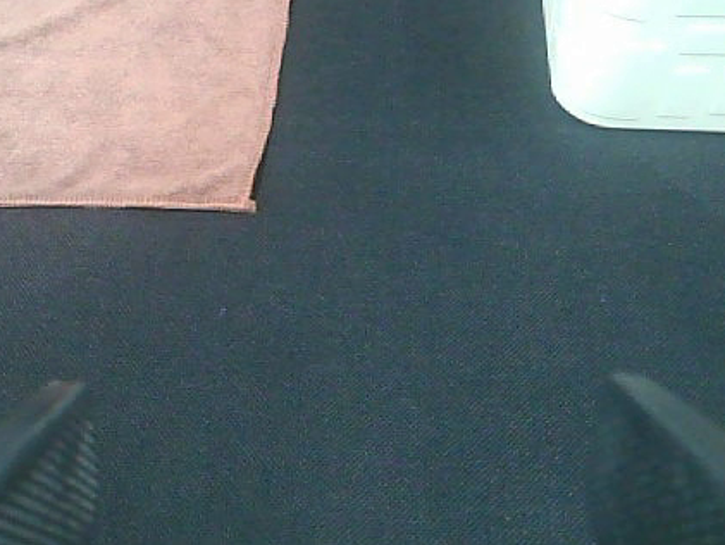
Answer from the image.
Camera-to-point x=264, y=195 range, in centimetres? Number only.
44.3
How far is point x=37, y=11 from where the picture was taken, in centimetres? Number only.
52.4
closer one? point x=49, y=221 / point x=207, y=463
point x=207, y=463
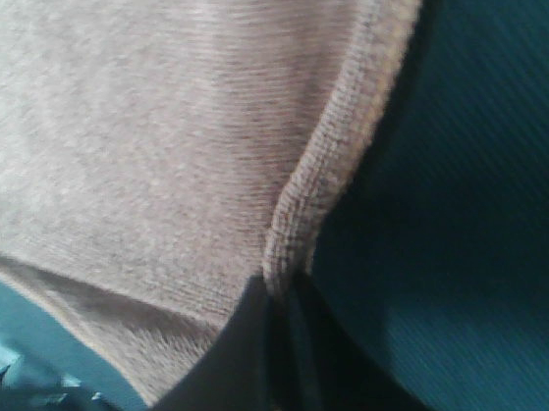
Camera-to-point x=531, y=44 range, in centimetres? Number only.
8.2
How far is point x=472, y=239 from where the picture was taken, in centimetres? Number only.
10.5
